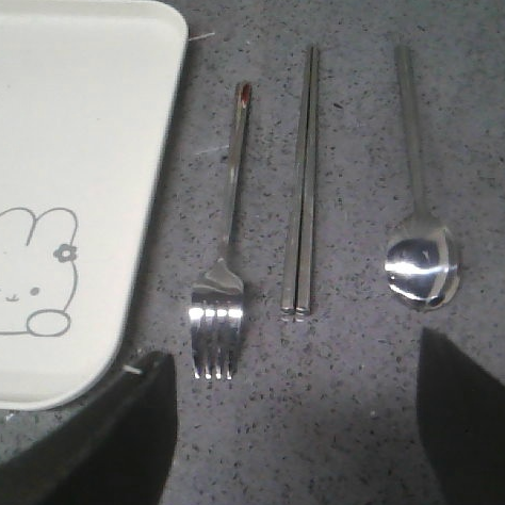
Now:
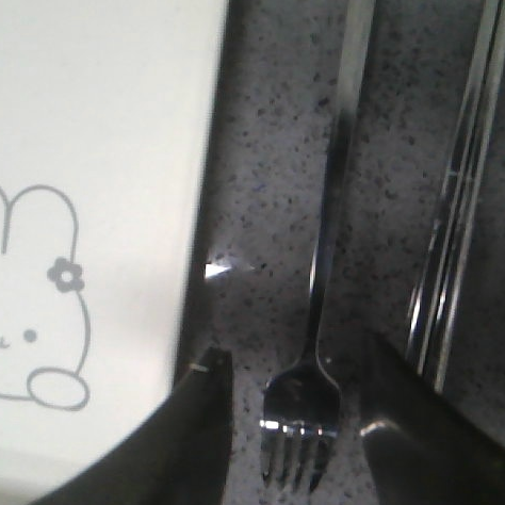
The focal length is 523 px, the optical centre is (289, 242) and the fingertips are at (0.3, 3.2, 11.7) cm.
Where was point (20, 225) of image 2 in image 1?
[41, 229]
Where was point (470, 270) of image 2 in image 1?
[318, 225]
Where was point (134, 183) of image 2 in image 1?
[114, 200]
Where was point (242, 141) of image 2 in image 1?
[179, 178]
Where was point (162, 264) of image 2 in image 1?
[128, 240]
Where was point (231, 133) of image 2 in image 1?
[173, 175]
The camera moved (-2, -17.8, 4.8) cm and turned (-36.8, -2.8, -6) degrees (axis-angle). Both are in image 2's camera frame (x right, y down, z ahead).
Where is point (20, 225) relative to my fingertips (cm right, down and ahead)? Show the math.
Same point in image 1: (41, 229)
Lens distortion: small
Without the rotation = (41, 229) rotated by (36.8, 2.8, 6) degrees = (30, -200)
Parallax in y = -200 - 225 = -425 px
Pixels from centre = -200 - 242 = -442 px
Depth = (focal length · move down - pixels from centre · move ahead) / parallax = (523 · (-17.8) - (-442) · 4.8) / (-425) = (-9309.4 - (-2121.6)) / (-425) = -7187.8 / (-425) = 16.9 cm
Right of the camera = (x - centre x) · depth / focal length = (20 - 289) · 16.9 / 523 = -8.7 cm
Down from the camera = (y - centre y) · depth / focal length = (225 - 242) · 16.9 / 523 = -0.5 cm
Offset = (right, down, depth) - fingertips = (-8.7, -0.5, 16.9) - (0.3, 3.2, 11.7) = (-9.0, -3.7, 5.2) cm
Between the fingers? no
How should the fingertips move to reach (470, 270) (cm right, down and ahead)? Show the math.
Same point in image 1: (318, 225)
Lens distortion: small
Without the rotation = (318, 225) rotated by (36.8, 2.8, 6) degrees = (380, -170)
Parallax in y = -170 - 270 = -440 px
Pixels from centre = -170 - 242 = -412 px
Depth = (focal length · move down - pixels from centre · move ahead) / parallax = (523 · (-17.8) - (-412) · 4.8) / (-440) = (-9309.4 - (-1977.6)) / (-440) = -7331.8 / (-440) = 16.7 cm
Right of the camera = (x - centre x) · depth / focal length = (470 - 289) · 16.7 / 523 = 5.8 cm
Down from the camera = (y - centre y) · depth / focal length = (270 - 242) · 16.7 / 523 = 0.9 cm
Offset = (right, down, depth) - fingertips = (5.8, 0.9, 16.7) - (0.3, 3.2, 11.7) = (5.5, -2.3, 5.0) cm
Between the fingers? no
